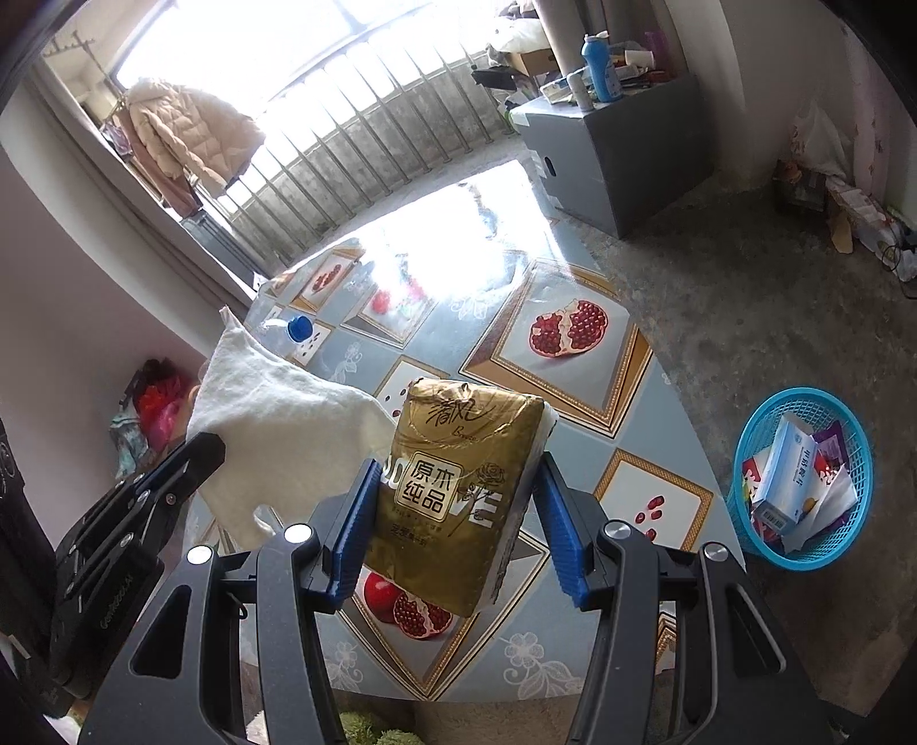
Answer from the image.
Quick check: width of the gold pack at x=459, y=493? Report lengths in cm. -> 4.6 centimetres
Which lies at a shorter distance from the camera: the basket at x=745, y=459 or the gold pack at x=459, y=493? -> the gold pack
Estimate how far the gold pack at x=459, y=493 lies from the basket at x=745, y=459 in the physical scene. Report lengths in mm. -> 460 millimetres
